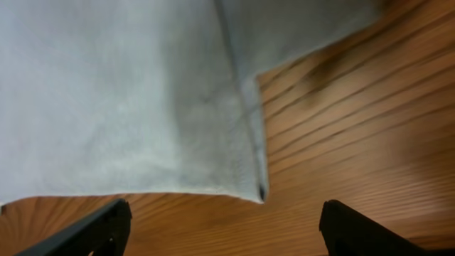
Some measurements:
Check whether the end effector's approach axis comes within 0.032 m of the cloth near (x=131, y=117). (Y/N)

N

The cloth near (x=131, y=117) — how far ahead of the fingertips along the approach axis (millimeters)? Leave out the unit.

59

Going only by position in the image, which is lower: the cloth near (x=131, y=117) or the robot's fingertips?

the robot's fingertips

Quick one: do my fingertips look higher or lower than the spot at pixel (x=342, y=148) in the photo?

lower

